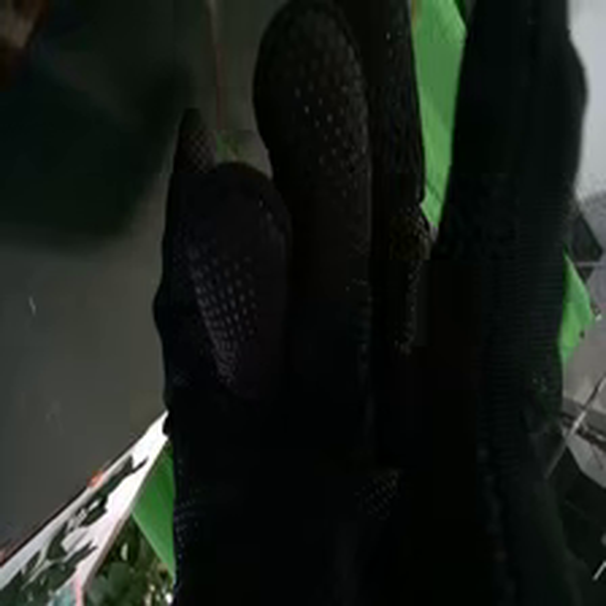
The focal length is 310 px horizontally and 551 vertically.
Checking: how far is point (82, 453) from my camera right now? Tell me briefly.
18.1 cm from the camera.
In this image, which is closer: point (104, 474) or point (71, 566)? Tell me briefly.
Point (104, 474) sits closer.
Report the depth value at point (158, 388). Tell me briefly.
Roughly 25.1 cm.
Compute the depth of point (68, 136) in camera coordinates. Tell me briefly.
Depth: 7.7 cm.
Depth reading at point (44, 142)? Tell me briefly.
I'd say 7.2 cm.
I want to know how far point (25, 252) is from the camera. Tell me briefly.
About 8.2 cm.
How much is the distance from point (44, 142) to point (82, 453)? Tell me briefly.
I'd say 14.8 cm.
